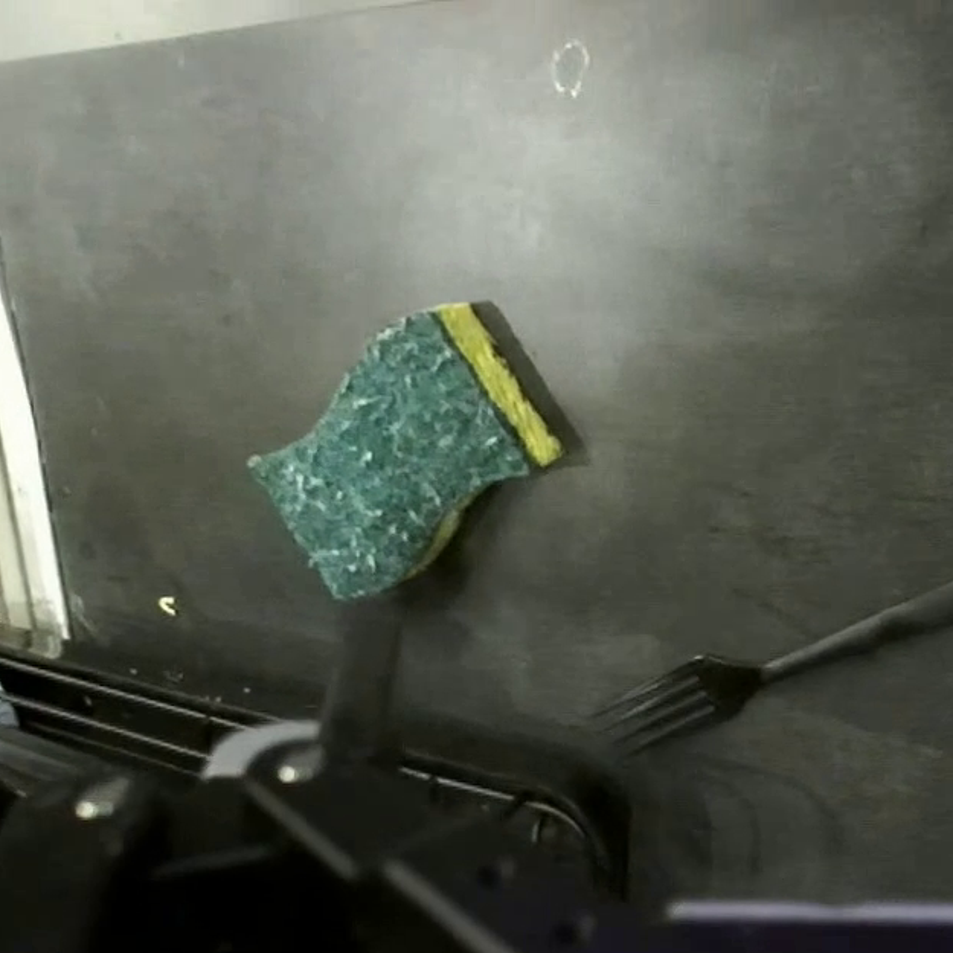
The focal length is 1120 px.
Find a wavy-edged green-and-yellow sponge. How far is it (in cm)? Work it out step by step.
Location: (394, 459)
Opposite edges: (293, 536), (526, 353)
Span in pixels = √((526 − 293)² + (536 − 353)²) = 296 px
True span ≈ 11.7 cm
Depth = focal length × true span / span in pixels = 1120 × 11.7 / 296 = 44.3 cm
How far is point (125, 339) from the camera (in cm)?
49.0
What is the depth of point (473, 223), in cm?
39.8
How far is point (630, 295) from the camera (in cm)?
38.0
